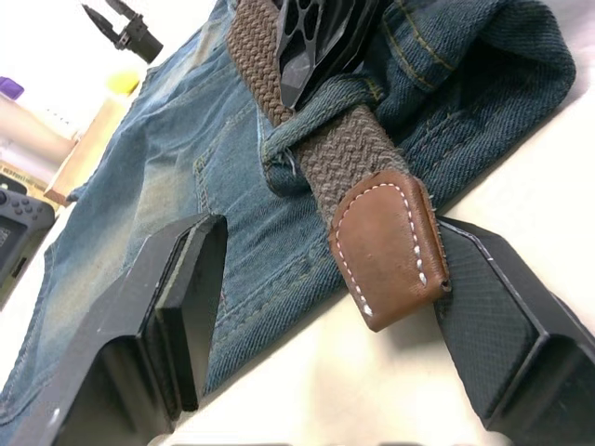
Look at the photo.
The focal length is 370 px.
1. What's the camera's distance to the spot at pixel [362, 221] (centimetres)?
around 9.5 centimetres
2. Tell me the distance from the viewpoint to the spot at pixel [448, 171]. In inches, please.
around 4.4 inches
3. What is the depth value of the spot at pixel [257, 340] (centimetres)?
around 13.4 centimetres
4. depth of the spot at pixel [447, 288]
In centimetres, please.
around 8.6 centimetres
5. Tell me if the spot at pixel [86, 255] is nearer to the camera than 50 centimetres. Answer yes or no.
yes
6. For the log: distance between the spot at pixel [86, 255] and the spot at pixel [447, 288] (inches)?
around 11.7 inches
